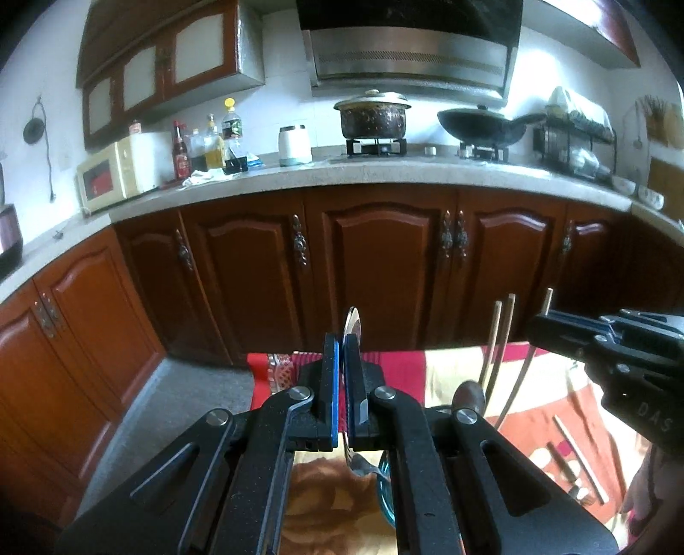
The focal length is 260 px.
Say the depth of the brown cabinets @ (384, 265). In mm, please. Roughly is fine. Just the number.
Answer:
725
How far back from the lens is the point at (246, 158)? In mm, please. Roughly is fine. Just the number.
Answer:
824
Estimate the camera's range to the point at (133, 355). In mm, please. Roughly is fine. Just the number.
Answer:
839
